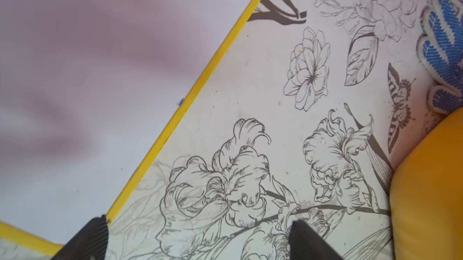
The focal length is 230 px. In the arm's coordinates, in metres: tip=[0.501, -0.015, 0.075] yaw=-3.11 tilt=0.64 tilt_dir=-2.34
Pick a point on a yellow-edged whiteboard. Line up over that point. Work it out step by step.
Yellow-edged whiteboard: pixel (59, 42)
Going straight down, the gripper lands at: (157, 185)
Error right in the image ≈ -0.050 m
Error up in the image ≈ 0.079 m
Image right, in the arm's axes = (cos(yaw), sin(yaw)) = (cos(-3.11), sin(-3.11)) = (-1.000, -0.032)
Image up, in the arm's axes = (-sin(yaw), cos(yaw)) = (0.032, -1.000)
Move = error right × image right + error up × image up = -0.050 × (-1.000, -0.032) + 0.079 × (0.032, -1.000) = (0.053, -0.077) m
Goal = tip + move = (0.501, -0.015) + (0.053, -0.077) = (0.554, -0.092) m
Length of the move = √(0.053² + (-0.077)²) = 0.093 m
Lined up before moving (within 0.02 m)? 0.093 ≥ 0.02, so no
